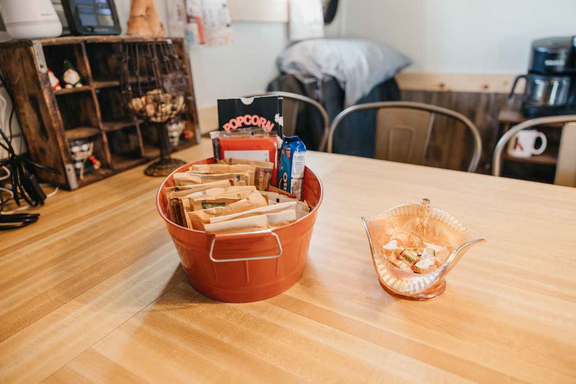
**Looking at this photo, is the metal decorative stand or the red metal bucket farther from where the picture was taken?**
The metal decorative stand

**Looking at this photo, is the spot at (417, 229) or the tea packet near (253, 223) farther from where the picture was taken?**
The spot at (417, 229)

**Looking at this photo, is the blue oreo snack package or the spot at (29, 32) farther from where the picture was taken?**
The spot at (29, 32)

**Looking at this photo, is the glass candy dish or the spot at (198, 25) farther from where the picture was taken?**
The spot at (198, 25)

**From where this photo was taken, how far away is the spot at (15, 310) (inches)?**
29.0 in

